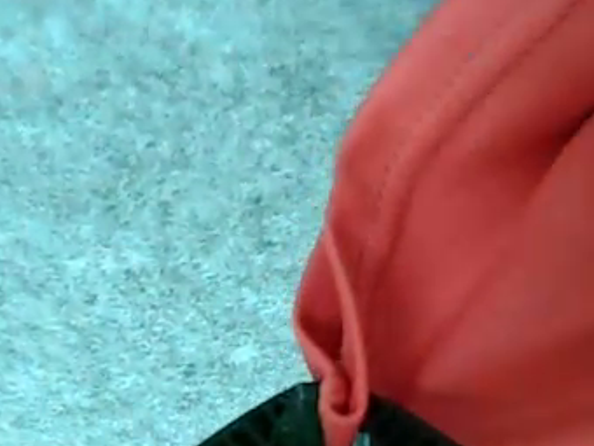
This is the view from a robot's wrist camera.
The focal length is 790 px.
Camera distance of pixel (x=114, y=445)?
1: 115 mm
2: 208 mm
2

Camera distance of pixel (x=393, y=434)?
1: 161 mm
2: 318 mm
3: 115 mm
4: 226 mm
3

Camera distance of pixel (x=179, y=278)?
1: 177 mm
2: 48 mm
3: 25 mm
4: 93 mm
1

